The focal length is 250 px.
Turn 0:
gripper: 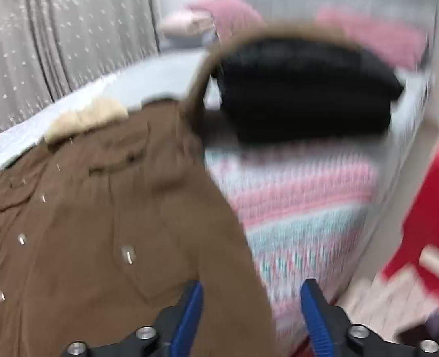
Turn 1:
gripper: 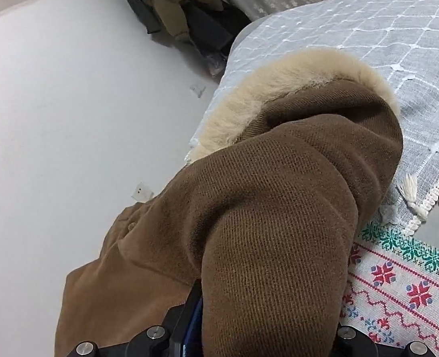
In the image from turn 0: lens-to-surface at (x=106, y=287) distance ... 8.0 inches
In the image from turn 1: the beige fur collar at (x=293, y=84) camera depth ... 4.3 inches
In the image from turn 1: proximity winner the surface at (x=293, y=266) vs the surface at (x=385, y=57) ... the surface at (x=293, y=266)
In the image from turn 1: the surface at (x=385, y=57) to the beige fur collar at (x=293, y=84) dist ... 8.5 inches
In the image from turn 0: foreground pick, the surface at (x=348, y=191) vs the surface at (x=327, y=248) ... the surface at (x=327, y=248)
